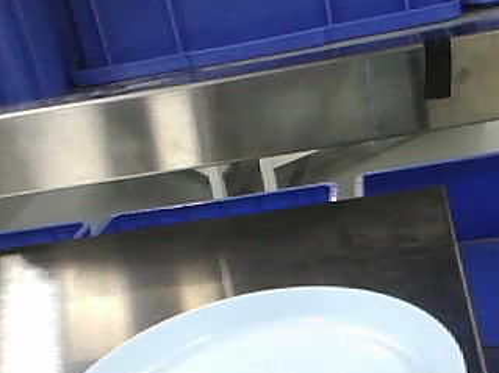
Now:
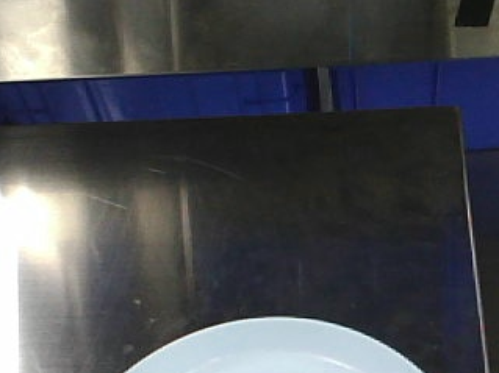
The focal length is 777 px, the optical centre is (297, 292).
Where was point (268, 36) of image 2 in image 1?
[273, 123]
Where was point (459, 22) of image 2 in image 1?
[426, 96]
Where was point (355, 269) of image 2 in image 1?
[353, 278]
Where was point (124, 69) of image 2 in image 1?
[161, 165]
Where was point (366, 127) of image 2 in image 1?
[364, 204]
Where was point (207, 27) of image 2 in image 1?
[224, 119]
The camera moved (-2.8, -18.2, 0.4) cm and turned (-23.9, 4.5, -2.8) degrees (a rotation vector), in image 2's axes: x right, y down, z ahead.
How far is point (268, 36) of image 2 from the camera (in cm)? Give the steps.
Match in image 1: (273, 123)
Lens distortion: small
Without the rotation = (273, 123) rotated by (23.9, -4.5, 2.8) degrees = (218, -282)
Shift in y = -282 - 36 = -318 px
Pixels from centre = -282 - 292 = -574 px
Depth = (focal length · move down - pixels from centre · move ahead) / shift = (777 · (-18.2) - (-574) · 0.4) / (-318) = (-14141.4 - (-229.6)) / (-318) = -13911.8 / (-318) = 43.7 cm
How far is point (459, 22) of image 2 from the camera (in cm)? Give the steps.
Match in image 1: (426, 96)
Lens distortion: small
Without the rotation = (426, 96) rotated by (23.9, -4.5, 2.8) degrees = (406, -304)
Shift in y = -304 - 22 = -326 px
Pixels from centre = -304 - 292 = -596 px
Depth = (focal length · move down - pixels from centre · move ahead) / shift = (777 · (-18.2) - (-596) · 0.4) / (-326) = (-14141.4 - (-238.4)) / (-326) = -13903 / (-326) = 42.6 cm
